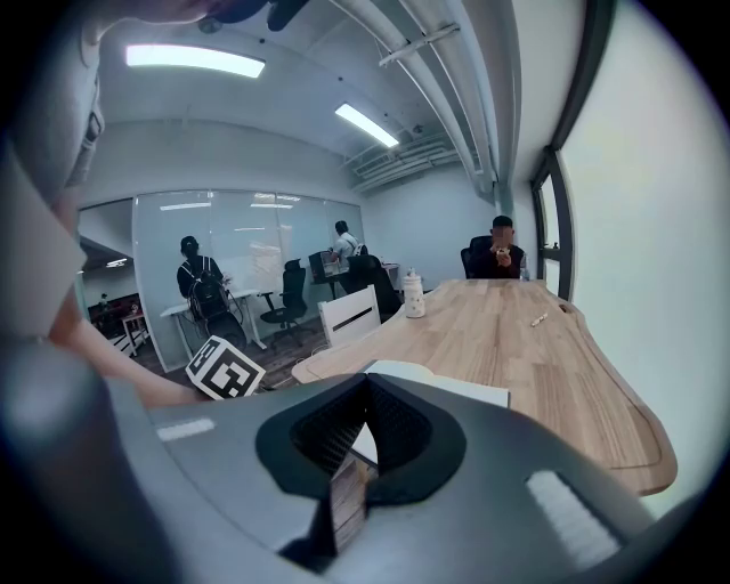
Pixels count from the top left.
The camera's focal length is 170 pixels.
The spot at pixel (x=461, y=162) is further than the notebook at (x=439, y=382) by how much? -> 2.27 m.
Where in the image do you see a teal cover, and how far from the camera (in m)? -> There isn't a teal cover in this view.
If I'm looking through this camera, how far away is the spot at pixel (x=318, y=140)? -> 2.54 m from the camera.
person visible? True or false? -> true
